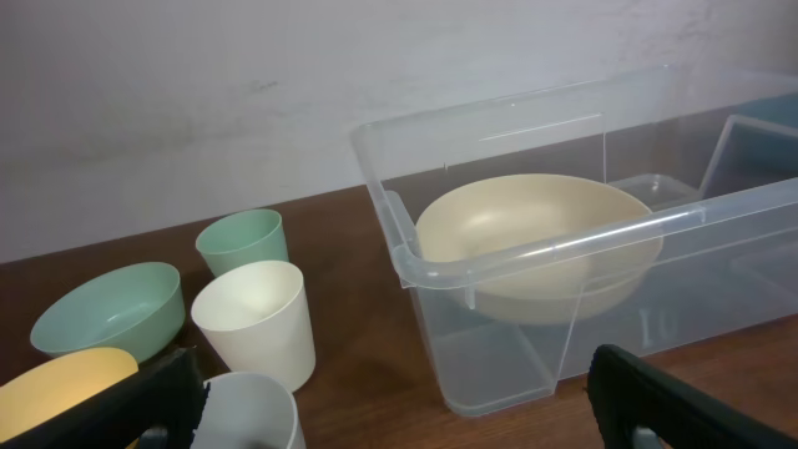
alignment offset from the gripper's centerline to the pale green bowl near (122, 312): 11.3 in to the left, 7.6 in down.
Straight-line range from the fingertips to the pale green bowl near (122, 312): 17.1 in.
